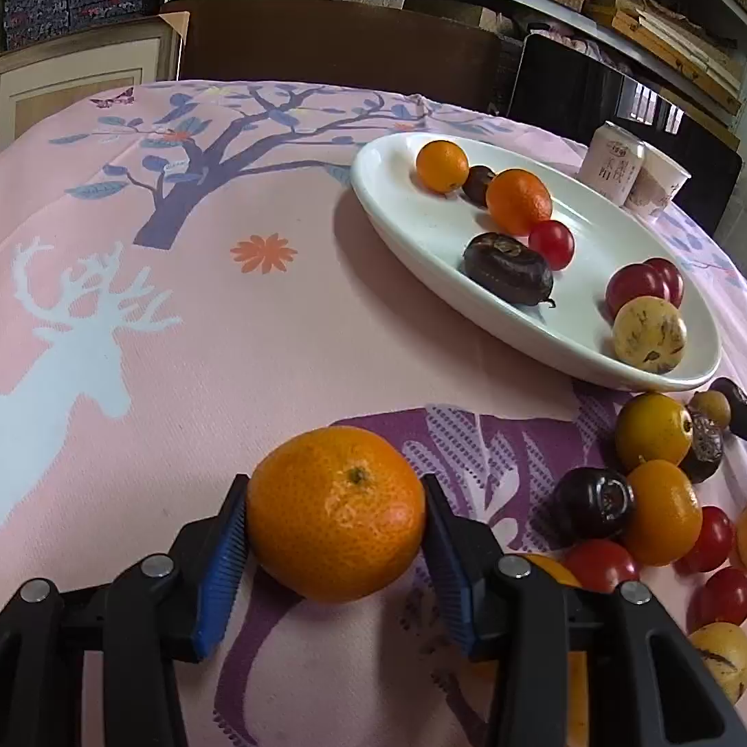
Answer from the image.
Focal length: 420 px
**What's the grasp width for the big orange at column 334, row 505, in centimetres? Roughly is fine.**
4 centimetres

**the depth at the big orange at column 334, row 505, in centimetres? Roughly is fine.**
9 centimetres

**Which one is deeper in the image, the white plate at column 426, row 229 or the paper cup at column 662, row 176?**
the paper cup

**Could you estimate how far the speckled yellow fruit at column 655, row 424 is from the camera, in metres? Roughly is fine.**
0.13 metres

